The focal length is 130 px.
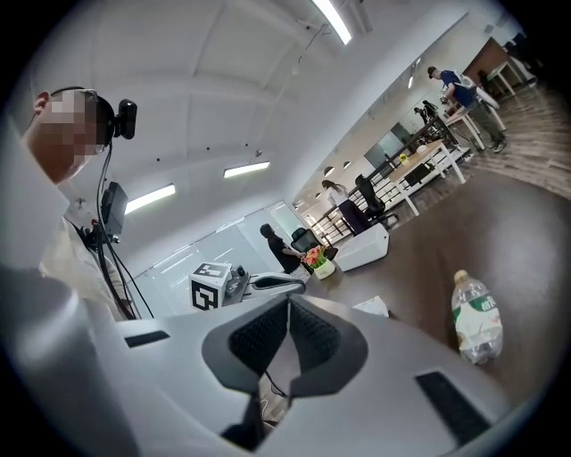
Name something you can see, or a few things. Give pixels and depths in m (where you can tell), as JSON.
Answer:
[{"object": "paper", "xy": [372, 307], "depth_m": 0.272}, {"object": "bottle", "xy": [474, 319]}]

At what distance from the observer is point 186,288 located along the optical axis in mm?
2128

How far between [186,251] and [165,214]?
102.6 centimetres

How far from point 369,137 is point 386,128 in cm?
103.4

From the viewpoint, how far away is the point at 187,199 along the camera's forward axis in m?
2.787

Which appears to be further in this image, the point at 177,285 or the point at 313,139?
the point at 313,139

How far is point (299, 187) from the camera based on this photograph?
4309 mm

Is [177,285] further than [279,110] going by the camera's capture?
No

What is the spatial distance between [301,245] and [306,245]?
11.0 centimetres

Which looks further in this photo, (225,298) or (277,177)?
(277,177)

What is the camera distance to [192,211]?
2.868 meters

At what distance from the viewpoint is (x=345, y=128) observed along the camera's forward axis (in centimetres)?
269.7

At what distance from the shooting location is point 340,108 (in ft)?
8.304

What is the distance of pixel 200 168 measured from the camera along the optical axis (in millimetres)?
2522

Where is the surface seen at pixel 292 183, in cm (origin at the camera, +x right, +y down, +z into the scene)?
(9.4, -154.0, 442.5)

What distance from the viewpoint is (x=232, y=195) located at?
3.689 metres

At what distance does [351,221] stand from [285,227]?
7.110 feet

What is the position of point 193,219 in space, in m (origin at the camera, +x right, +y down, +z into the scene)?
(-2.293, -0.232, 2.811)
